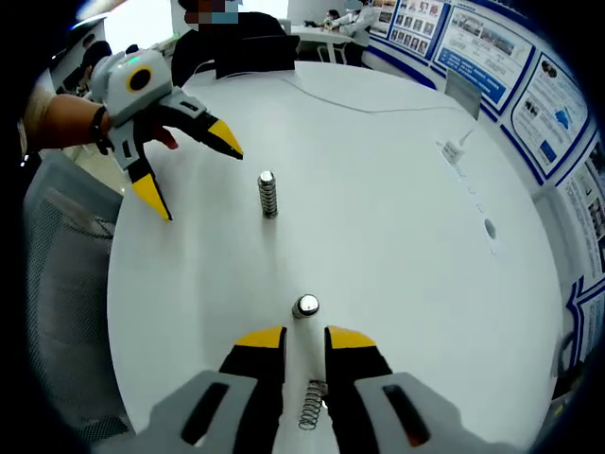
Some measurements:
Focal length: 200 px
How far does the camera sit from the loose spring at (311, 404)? 127 mm.
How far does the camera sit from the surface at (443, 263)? 205 mm.
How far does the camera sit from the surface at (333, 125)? 297 mm.
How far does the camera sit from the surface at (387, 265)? 196 mm.
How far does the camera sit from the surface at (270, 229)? 200 mm.
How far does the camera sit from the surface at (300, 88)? 361 mm.
